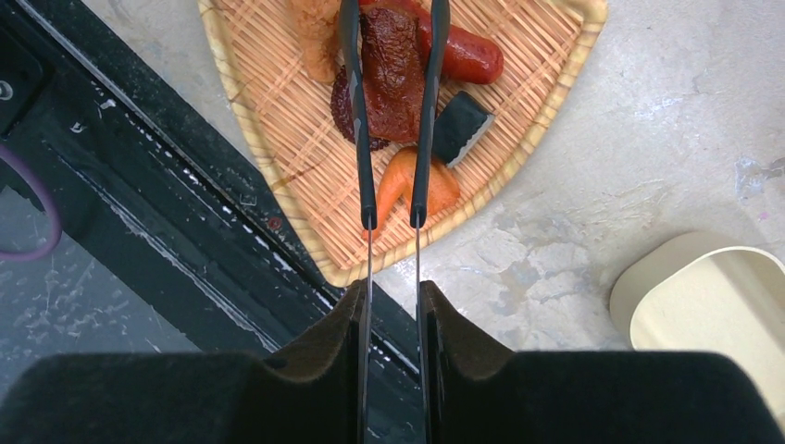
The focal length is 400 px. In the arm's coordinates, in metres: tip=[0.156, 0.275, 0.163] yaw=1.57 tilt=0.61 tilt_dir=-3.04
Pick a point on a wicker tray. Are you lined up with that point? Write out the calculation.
Wicker tray: pixel (543, 32)
Spot straight below the gripper: (410, 226)
Offset right in the image ≈ 0.078 m
Offset up in the image ≈ 0.118 m
Image right, in the arm's axes = (cos(yaw), sin(yaw)) = (cos(1.57), sin(1.57)) = (0.001, 1.000)
Image up, in the arm's axes = (-sin(yaw), cos(yaw)) = (-1.000, 0.001)
Move = offset right × image right + offset up × image up = 0.078 × (0.001, 1.000) + 0.118 × (-1.000, 0.001) = (-0.118, 0.078) m
New position = tip + move = (0.156, 0.275) + (-0.118, 0.078) = (0.038, 0.353) m
Distance to move = √((-0.118)² + 0.078²) = 0.141 m
Lined up (within 0.02 m)? 0.141 ≥ 0.02, so no
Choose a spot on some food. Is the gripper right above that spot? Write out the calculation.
Food: pixel (396, 184)
Spot straight below the gripper: (410, 226)
Offset right in the image ≈ -0.008 m
Offset up in the image ≈ 0.029 m
Image right, in the arm's axes = (cos(yaw), sin(yaw)) = (cos(1.57), sin(1.57)) = (0.001, 1.000)
Image up, in the arm's axes = (-sin(yaw), cos(yaw)) = (-1.000, 0.001)
Move = offset right × image right + offset up × image up = -0.008 × (0.001, 1.000) + 0.029 × (-1.000, 0.001) = (-0.029, -0.008) m
New position = tip + move = (0.156, 0.275) + (-0.029, -0.008) = (0.127, 0.267) m
Distance to move = √((-0.029)² + (-0.008)²) = 0.030 m
Lined up (within 0.02 m)? 0.030 ≥ 0.02, so no
